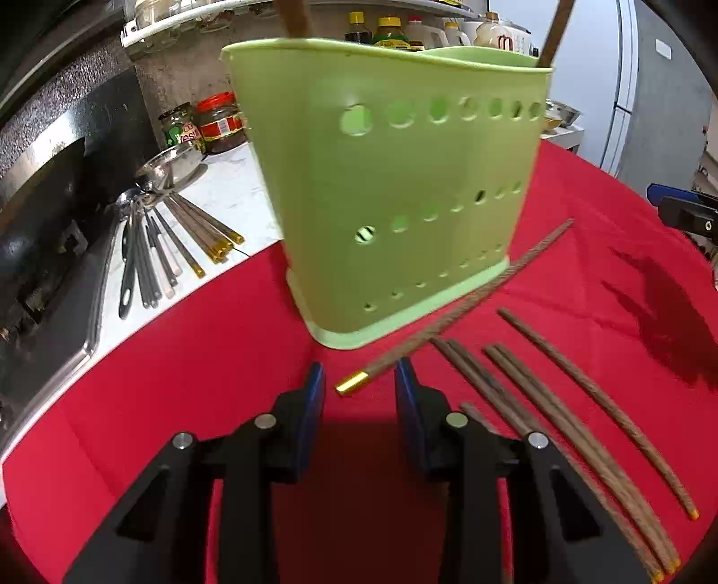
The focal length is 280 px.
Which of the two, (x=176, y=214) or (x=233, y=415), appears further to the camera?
(x=176, y=214)

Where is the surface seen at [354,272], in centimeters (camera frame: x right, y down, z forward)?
(-0.1, -1.2, 10.7)

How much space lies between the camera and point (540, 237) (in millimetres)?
183

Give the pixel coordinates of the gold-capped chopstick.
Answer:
(453,310)

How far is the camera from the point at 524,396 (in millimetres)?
113

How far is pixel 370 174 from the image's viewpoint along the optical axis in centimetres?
7.7

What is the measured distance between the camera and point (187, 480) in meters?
0.050

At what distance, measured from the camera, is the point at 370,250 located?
10.1 centimetres

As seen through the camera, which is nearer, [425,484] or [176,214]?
[425,484]

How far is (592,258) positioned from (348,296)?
0.206m

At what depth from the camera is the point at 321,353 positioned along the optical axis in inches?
5.47

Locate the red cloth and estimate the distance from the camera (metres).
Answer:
(202,360), 0.140 metres

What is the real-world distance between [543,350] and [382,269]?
0.101 meters

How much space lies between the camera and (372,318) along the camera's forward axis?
0.441 ft

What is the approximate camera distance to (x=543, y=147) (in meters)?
0.323

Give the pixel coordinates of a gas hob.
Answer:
[41,270]

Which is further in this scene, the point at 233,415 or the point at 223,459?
the point at 233,415

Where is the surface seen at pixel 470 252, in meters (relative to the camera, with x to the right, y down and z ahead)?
(0.059, -0.026, 0.135)

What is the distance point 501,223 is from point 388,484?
13.8cm

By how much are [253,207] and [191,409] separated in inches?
7.79
